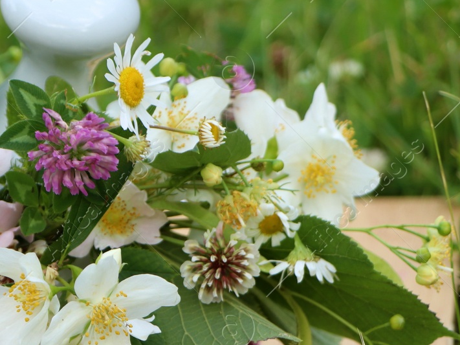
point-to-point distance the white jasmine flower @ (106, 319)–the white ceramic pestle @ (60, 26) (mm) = 103
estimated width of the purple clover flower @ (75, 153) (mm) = 28
